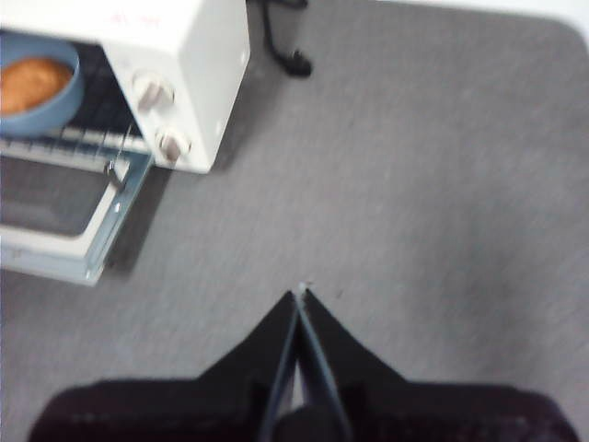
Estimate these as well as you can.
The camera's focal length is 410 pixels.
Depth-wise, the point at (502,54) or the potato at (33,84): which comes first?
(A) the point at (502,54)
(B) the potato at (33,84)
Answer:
(B) the potato at (33,84)
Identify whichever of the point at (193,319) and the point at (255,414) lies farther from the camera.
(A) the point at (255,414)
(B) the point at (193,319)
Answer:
(B) the point at (193,319)
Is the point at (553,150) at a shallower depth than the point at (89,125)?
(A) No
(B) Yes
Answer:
(A) No
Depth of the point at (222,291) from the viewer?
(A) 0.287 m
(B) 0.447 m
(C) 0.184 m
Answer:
(B) 0.447 m
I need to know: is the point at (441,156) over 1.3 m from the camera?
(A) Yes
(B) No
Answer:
(B) No
